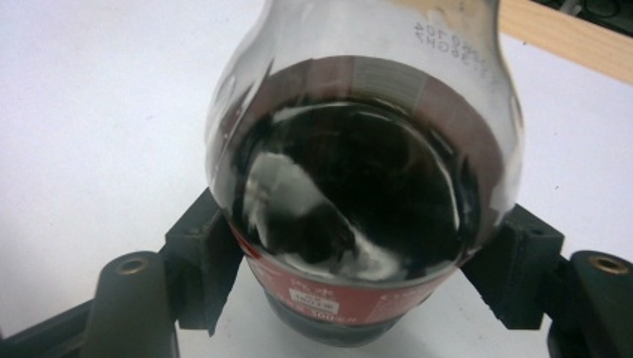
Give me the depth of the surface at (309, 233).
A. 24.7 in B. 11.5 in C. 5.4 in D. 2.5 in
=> D
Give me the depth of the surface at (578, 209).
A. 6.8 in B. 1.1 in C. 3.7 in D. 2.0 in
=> A
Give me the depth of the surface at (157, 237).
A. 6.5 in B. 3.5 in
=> A
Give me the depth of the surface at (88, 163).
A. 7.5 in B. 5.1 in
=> A
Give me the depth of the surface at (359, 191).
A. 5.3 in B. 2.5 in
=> B
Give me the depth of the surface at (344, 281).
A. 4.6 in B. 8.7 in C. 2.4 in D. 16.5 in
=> C
